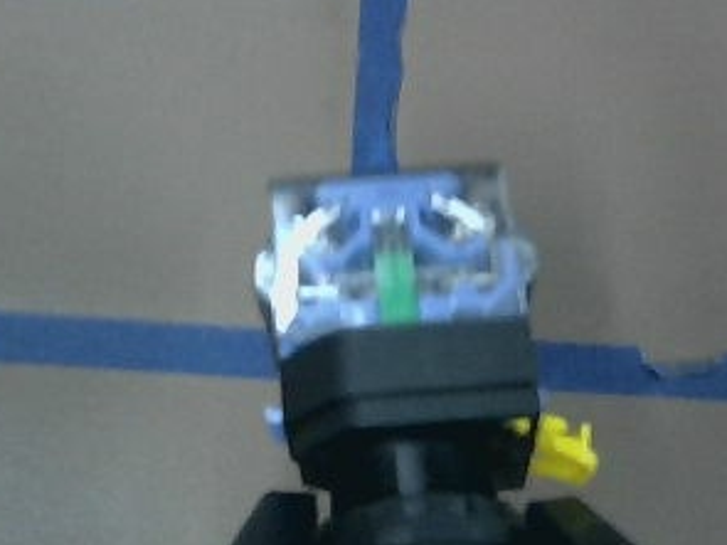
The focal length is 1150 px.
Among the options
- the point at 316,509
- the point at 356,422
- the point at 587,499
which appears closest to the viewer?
the point at 356,422

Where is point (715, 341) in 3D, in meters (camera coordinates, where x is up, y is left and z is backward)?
(-0.013, -0.068, -0.225)

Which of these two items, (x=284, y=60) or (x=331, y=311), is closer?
(x=331, y=311)

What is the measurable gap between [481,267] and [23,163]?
11.2cm

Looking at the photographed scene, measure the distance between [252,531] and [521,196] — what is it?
0.351 feet

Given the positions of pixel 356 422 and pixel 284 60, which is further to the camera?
pixel 284 60

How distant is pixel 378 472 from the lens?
0.136 metres

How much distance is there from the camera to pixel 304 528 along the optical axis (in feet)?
0.481

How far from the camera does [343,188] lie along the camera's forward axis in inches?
6.07

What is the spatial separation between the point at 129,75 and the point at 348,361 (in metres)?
0.114

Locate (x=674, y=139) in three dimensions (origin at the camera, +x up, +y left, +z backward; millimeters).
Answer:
(27, -63, -235)

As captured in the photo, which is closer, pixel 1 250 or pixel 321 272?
pixel 321 272

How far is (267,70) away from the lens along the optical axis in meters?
0.232

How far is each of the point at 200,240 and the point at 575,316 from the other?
0.242ft

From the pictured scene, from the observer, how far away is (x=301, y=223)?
0.497 ft

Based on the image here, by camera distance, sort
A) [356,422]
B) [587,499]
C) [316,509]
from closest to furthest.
[356,422]
[316,509]
[587,499]

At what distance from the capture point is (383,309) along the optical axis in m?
0.143

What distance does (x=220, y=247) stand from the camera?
22.2 cm

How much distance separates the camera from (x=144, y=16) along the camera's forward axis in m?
0.233

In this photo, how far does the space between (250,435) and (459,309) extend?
0.265 ft

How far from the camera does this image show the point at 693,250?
229 millimetres

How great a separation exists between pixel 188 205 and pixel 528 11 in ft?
0.265

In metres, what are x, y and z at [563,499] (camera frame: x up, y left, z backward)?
(-0.030, -0.026, -0.153)
